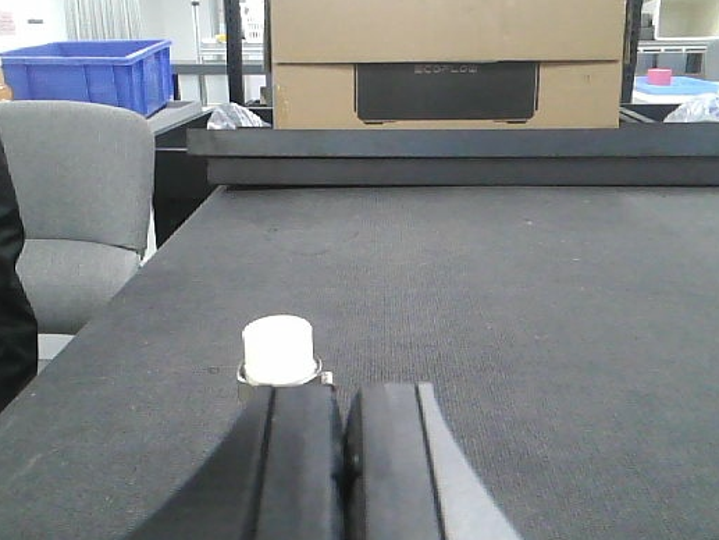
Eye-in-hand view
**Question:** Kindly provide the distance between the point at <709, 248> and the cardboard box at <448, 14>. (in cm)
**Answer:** 44.5 centimetres

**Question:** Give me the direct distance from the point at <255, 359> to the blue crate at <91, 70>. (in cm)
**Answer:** 152.4 centimetres

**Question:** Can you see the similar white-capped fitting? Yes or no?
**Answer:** yes

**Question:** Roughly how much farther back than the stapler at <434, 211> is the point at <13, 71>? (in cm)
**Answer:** I'd need a view that shows the stapler, and this one doesn't.

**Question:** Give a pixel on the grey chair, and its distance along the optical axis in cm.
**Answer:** <77, 196>, 131.4 centimetres

